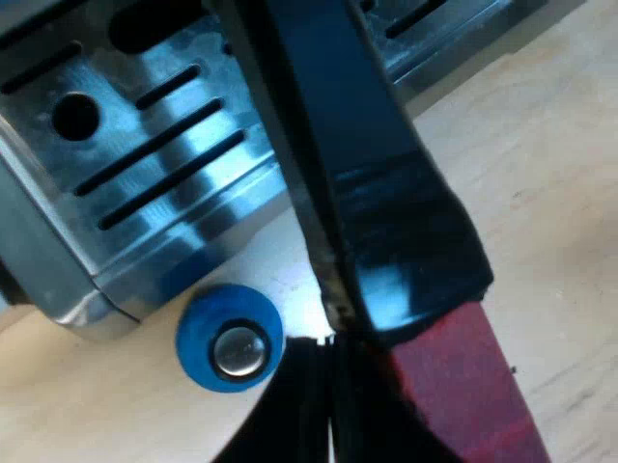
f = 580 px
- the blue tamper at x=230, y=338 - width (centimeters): 5
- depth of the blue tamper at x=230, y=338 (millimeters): 263
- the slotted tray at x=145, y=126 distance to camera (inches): 9
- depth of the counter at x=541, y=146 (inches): 13
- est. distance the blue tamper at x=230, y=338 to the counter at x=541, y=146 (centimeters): 20
